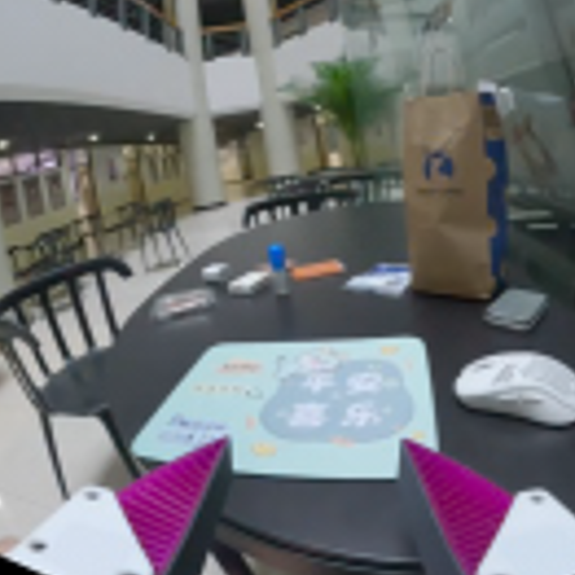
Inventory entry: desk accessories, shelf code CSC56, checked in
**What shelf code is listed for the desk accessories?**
The shelf code is CSC56.

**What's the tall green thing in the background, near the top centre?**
A leafy green plant

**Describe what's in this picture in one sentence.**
A gripper with magenta ridged fingers faces a dark round table holding a mouse pad, a white mouse, a paper bag and some small items, in a large indoor hall with chairs and columns.

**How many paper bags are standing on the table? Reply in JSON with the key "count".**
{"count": 1}

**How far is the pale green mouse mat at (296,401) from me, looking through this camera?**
about 349mm

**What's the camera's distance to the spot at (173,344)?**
about 525mm

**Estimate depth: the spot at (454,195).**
about 462mm

